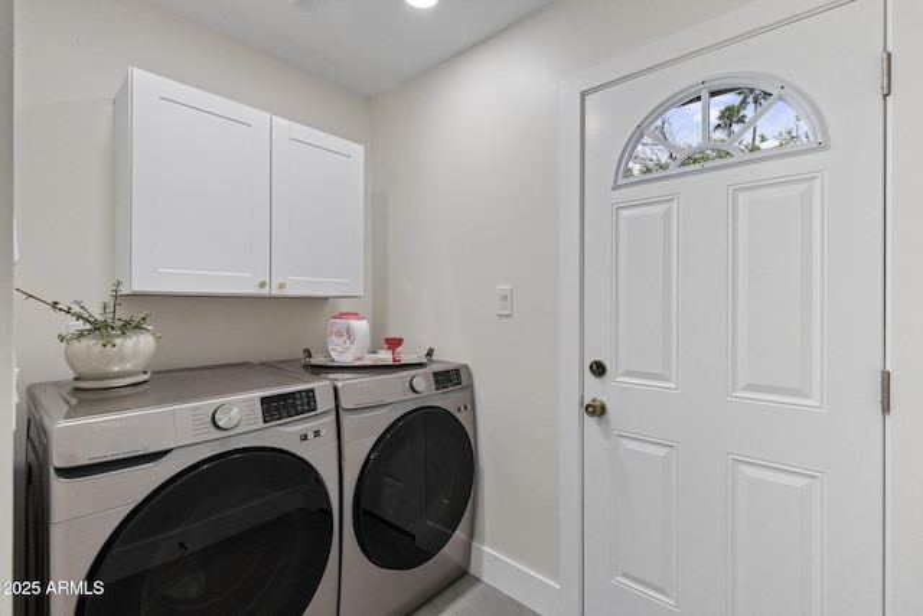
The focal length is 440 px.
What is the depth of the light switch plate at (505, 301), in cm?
189.6
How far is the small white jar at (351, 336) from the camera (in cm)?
189.9
